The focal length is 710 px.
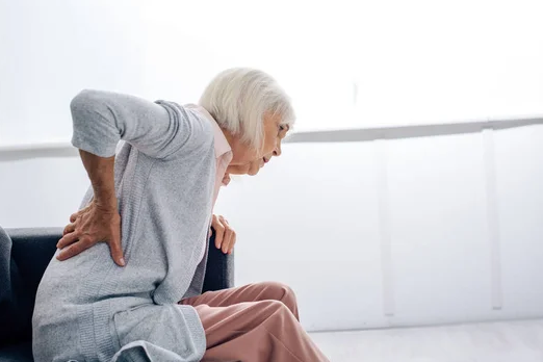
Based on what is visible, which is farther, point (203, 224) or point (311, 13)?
point (311, 13)

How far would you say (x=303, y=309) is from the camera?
331cm

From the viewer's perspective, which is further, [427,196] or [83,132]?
[427,196]

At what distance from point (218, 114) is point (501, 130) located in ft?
6.55

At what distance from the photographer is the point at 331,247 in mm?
3306

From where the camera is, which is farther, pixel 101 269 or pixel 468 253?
pixel 468 253

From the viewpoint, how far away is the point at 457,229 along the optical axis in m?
3.27

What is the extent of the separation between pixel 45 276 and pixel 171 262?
275 millimetres

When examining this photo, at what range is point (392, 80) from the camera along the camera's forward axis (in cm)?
341

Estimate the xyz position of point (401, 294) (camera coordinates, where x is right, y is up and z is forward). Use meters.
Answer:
(0.60, -0.53, 3.28)

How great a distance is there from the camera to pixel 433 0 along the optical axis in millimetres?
3388

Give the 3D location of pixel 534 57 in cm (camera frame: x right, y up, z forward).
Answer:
(124, 58, 335)

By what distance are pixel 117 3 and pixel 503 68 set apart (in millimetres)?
1881

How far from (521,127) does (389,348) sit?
121 centimetres

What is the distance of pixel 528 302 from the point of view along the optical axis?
3.27 meters

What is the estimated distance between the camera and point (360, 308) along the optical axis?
3303mm

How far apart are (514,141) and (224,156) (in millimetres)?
2002

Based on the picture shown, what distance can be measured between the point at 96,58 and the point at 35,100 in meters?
0.36

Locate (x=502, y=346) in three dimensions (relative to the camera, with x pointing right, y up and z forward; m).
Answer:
(0.91, -0.65, 2.79)

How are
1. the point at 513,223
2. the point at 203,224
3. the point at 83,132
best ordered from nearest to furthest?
the point at 83,132 → the point at 203,224 → the point at 513,223

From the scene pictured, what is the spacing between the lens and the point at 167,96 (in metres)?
3.41

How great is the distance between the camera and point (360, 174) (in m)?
3.28

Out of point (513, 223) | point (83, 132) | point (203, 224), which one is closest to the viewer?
point (83, 132)
